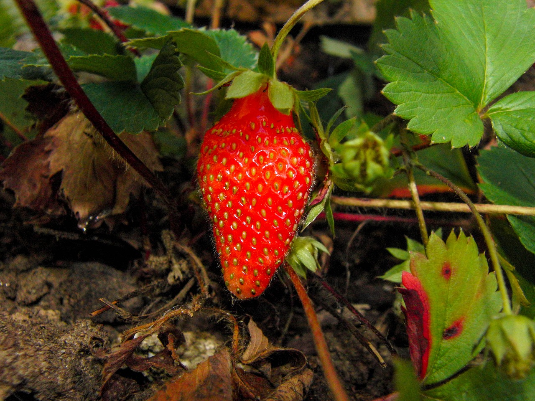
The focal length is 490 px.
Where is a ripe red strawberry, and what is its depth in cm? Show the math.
Location: (253, 189)
Opposite edges: (250, 297), (265, 85)
Apparent span = √((265 − 250)² + (297 − 85)²) = 213 px
True span ≈ 3.8 cm
Distance from the camera = focal length × true span ÷ apparent span = 490 × 3.8 ÷ 213 = 8.7 cm
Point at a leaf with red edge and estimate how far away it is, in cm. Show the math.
Location: (448, 305)
Opposite edges: (437, 381), (462, 231)
Apparent span = √((462 − 437)² + (381 − 231)²) = 152 px
True span ≈ 2.6 cm
Distance from the camera = focal length × true span ÷ apparent span = 490 × 2.6 ÷ 152 = 8.4 cm
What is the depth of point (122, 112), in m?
0.097
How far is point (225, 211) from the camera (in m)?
0.088
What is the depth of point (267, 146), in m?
0.088
